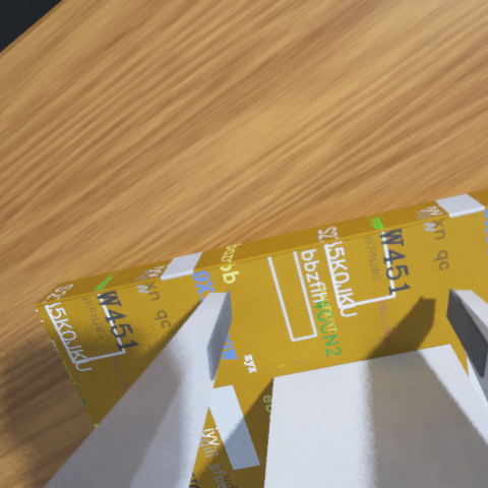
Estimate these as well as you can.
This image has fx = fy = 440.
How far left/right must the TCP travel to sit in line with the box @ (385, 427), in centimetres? Right 1.3 centimetres
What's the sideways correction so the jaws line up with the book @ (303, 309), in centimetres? Left 1.2 centimetres
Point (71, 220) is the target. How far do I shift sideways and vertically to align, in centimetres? Left 9.9 centimetres / up 2.0 centimetres
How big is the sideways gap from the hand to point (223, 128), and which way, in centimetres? Left 4.0 centimetres
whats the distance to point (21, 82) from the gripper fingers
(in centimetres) 12.9 centimetres
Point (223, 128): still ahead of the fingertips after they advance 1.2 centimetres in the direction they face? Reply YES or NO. YES
